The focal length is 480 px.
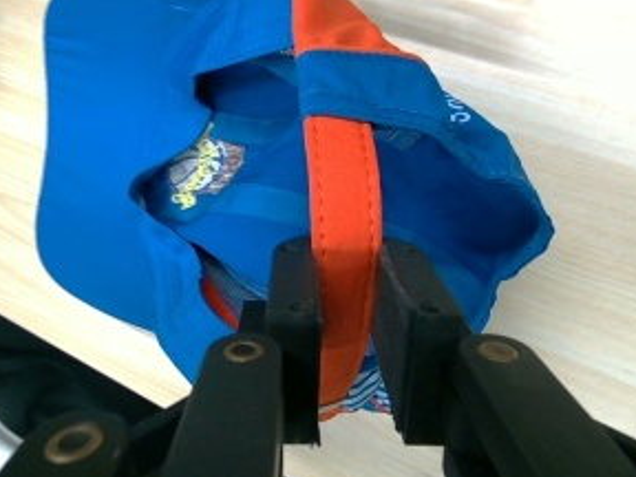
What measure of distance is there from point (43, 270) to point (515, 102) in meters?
0.263

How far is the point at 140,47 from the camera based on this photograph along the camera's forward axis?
23.3cm

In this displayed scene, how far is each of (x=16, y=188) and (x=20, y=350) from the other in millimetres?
146

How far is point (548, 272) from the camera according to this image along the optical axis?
19.9cm

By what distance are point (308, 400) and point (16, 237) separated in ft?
0.887

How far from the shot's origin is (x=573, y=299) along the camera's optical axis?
19.6cm

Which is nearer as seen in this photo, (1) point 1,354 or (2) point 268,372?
(2) point 268,372

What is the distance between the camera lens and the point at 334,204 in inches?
4.06

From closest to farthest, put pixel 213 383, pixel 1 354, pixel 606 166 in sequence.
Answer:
pixel 213 383
pixel 606 166
pixel 1 354

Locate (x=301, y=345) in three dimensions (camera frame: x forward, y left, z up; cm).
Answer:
(7.6, 0.3, -1.7)

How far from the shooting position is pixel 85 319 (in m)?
0.264

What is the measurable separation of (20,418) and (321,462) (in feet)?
0.683

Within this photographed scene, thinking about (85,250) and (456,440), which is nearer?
(456,440)

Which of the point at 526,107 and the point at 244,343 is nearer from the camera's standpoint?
the point at 244,343

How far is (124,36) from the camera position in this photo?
0.235 meters

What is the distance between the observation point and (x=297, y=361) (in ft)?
0.251

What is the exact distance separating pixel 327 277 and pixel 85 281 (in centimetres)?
20.1

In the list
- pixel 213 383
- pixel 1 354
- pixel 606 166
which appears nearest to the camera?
pixel 213 383

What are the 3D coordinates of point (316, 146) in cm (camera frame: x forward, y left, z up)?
(10.7, 0.0, 2.0)

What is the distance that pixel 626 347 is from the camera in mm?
191

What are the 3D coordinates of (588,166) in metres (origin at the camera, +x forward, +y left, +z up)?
(0.195, -0.108, 0.029)

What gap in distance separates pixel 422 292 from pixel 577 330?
0.480 ft

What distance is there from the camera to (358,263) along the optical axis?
10.4 centimetres
